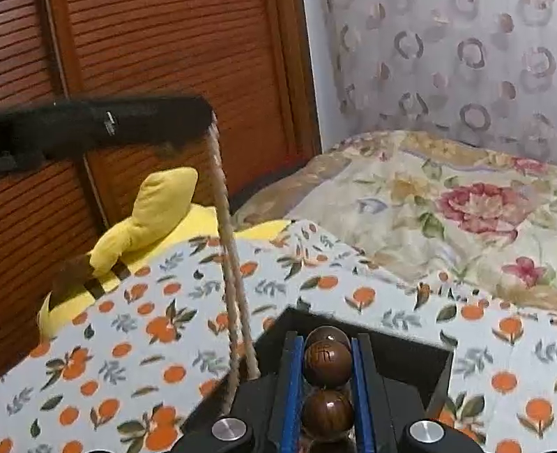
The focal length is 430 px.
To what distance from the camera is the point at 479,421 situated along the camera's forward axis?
25.4 cm

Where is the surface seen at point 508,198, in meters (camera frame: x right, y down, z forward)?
(0.623, -0.081, 1.053)

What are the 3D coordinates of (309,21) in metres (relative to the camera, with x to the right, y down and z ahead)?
(0.144, -1.095, 2.113)

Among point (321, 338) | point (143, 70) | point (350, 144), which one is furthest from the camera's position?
point (350, 144)

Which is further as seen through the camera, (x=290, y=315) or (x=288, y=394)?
(x=290, y=315)

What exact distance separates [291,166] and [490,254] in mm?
729

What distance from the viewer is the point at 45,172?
0.831 metres

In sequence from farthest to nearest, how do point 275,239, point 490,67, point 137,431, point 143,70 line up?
1. point 490,67
2. point 143,70
3. point 275,239
4. point 137,431

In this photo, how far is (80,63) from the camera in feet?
2.628

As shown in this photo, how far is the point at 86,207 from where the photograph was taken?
0.930 meters

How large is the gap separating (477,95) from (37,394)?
2.049m

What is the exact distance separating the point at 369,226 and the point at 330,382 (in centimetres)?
95.2

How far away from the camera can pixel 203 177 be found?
116.4 centimetres

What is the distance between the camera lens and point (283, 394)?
8.9 cm

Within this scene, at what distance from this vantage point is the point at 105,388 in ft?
1.142

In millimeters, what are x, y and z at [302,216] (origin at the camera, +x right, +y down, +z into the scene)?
(57, -25, 1047)

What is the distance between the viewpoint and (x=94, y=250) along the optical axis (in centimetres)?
63.0

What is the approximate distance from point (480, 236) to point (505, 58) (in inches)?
48.17

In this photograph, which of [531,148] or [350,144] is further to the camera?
[531,148]

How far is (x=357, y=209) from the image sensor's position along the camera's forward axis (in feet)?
3.552

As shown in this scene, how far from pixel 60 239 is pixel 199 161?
16.76 inches

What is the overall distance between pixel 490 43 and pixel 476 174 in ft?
2.960
